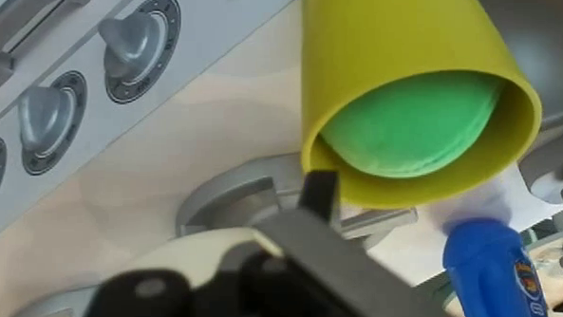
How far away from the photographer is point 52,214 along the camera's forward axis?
0.38 m

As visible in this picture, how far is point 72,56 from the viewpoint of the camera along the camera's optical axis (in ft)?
1.32

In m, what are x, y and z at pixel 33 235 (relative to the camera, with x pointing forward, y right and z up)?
(0.393, -0.126, -0.039)

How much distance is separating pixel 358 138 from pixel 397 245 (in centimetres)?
27.5

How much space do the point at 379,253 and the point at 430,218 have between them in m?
0.05

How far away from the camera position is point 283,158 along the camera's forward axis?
35.8cm

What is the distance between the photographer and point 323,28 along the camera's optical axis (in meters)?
0.22

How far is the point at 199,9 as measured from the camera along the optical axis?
1.057 ft

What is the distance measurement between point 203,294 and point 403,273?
421mm

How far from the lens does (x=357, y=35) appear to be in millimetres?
203

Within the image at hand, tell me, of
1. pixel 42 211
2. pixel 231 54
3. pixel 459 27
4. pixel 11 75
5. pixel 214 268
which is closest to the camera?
pixel 459 27

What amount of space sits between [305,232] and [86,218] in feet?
0.94

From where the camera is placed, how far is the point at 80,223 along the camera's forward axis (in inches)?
15.27

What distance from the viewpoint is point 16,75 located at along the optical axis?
44.5cm

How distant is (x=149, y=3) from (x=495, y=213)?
0.26 metres

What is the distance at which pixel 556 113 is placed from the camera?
36.2 cm

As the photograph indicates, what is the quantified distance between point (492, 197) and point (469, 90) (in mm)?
249

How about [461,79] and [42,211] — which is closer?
[461,79]

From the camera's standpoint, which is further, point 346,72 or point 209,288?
point 346,72

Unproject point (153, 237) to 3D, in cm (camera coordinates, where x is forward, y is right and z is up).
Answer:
(41.3, -7.0, -4.3)

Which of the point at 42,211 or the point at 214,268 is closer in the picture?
the point at 214,268

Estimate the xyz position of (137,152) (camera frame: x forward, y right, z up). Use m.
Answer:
(0.341, -0.066, 0.004)

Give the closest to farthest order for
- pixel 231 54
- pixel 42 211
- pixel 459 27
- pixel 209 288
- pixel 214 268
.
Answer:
1. pixel 209 288
2. pixel 459 27
3. pixel 231 54
4. pixel 214 268
5. pixel 42 211
